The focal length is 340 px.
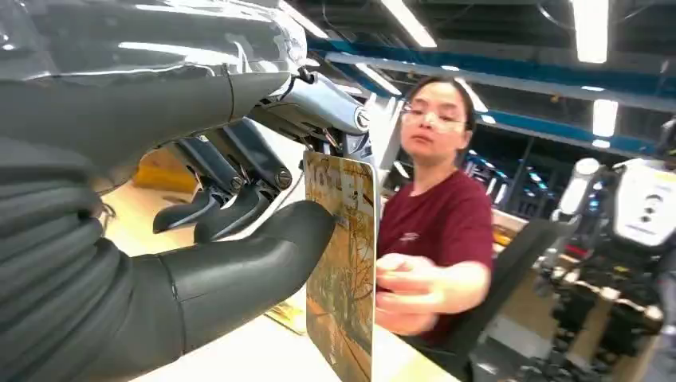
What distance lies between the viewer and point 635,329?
149.2 cm

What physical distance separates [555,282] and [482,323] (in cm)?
118.7

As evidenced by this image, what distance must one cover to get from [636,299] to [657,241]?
1.057 ft

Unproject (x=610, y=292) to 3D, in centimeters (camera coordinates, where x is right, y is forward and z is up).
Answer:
(122.7, 155.6, -46.2)

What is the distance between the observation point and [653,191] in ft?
4.46

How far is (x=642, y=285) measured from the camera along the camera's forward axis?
58.61 inches

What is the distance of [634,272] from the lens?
4.935ft

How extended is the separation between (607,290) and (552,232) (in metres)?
1.22

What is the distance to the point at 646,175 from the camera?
4.516ft

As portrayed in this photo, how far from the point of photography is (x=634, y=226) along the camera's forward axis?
1391mm

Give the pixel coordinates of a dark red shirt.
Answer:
[439,224]

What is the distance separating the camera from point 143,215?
65.2 centimetres

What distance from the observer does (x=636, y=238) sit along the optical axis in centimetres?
138.6

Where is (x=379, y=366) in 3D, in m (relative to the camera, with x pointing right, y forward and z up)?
(0.046, 0.444, -0.228)

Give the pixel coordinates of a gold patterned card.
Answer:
(344, 271)

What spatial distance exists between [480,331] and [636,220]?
1095 mm
